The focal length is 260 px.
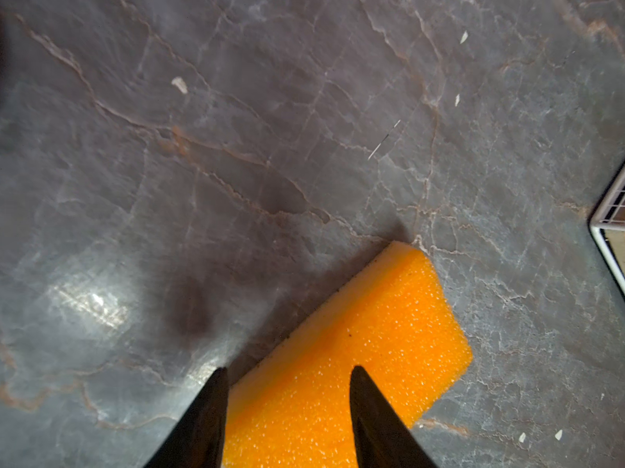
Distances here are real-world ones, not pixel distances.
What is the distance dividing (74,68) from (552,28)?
0.245m

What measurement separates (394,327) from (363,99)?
98 mm

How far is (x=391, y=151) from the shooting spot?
0.134 metres

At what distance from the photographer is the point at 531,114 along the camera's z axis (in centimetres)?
17.0

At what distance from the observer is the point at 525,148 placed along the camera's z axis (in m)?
0.172

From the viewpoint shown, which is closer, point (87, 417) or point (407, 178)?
point (87, 417)

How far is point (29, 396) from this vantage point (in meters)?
0.085

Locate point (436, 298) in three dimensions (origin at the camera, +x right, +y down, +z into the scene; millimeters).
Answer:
(57, 28, 129)

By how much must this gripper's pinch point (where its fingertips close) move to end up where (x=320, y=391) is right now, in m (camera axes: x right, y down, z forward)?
(0.012, 0.010, 0.014)

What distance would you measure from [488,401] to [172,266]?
21.8 centimetres

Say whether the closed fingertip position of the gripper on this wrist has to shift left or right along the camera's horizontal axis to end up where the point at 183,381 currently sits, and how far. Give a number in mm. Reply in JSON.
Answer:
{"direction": "left", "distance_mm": 44}

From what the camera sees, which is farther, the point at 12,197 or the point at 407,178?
the point at 407,178

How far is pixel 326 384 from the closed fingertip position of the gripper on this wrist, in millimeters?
23

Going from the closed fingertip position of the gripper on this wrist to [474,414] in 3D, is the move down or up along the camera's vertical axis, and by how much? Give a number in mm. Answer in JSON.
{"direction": "down", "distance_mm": 63}

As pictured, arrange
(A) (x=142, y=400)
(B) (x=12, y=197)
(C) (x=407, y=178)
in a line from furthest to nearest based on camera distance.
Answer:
(C) (x=407, y=178) → (A) (x=142, y=400) → (B) (x=12, y=197)

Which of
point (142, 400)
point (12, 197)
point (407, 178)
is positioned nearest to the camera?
point (12, 197)

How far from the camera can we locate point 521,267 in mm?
187

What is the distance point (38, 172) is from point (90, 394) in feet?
0.254

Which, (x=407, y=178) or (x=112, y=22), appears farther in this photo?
(x=407, y=178)

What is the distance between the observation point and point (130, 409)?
0.324ft

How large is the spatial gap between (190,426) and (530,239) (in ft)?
0.707

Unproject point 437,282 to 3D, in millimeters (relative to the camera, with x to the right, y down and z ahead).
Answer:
(57, 21, 128)

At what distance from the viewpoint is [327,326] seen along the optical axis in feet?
0.370

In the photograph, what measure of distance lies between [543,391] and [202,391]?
0.257 meters

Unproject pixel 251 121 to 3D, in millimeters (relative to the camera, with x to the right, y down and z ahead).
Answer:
(-25, -43, 106)

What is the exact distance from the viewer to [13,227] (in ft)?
0.256

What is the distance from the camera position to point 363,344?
0.378 feet
